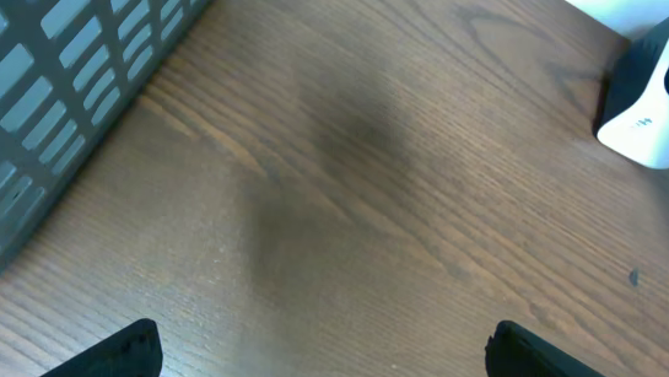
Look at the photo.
Out of the point at column 53, row 181 and the point at column 351, row 323, the one further from the camera is the point at column 351, row 323.
The range from the camera to the point at column 192, row 338 is 0.260 m.
The camera's distance to the point at column 1, row 58 comes out to 0.136 m.
The z-distance from the camera to the point at column 176, row 263 is 0.271 m.
